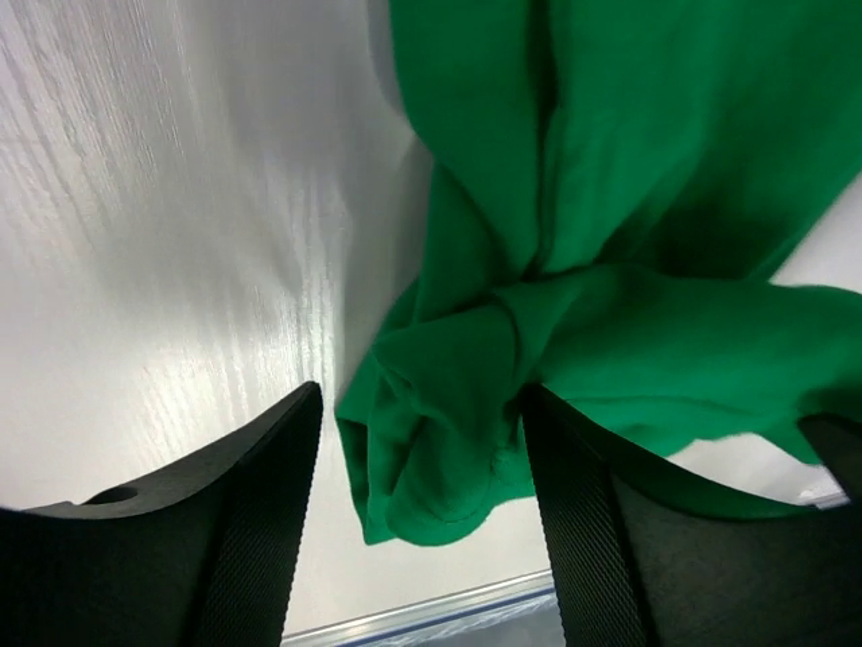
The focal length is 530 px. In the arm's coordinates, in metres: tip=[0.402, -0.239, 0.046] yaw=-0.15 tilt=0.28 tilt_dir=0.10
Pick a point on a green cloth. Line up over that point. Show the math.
Green cloth: at (639, 154)
Where the gripper would land: (420, 391)
Offset right in the image ≈ 0.059 m
Offset up in the image ≈ 0.058 m
Image right, in the arm's axes = (cos(yaw), sin(yaw)) = (cos(-0.15), sin(-0.15)) = (0.989, -0.149)
Image up, in the arm's axes = (-sin(yaw), cos(yaw)) = (0.149, 0.989)
Move = offset right × image right + offset up × image up = 0.059 × (0.989, -0.149) + 0.058 × (0.149, 0.989) = (0.067, 0.049) m
New position = tip + move = (0.402, -0.239) + (0.067, 0.049) = (0.469, -0.190) m
Distance to move = √(0.067² + 0.049²) = 0.083 m
Lined up to begin with (within 0.02 m)? 0.083 ≥ 0.02, so no
